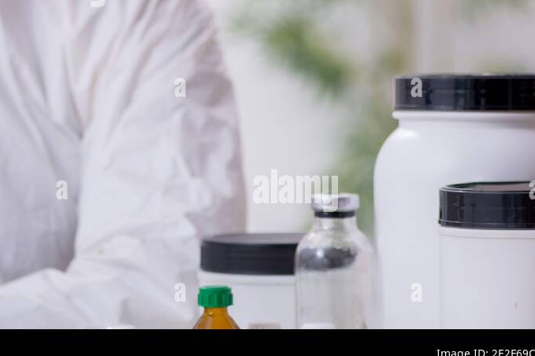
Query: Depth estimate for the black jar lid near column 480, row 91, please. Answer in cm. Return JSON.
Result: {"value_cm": 97.1}
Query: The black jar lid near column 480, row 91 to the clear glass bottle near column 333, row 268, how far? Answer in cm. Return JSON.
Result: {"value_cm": 14.7}
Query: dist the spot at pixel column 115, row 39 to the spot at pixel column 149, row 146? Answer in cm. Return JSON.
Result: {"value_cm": 11.3}
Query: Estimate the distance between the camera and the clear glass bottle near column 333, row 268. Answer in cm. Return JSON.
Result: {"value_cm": 102.5}
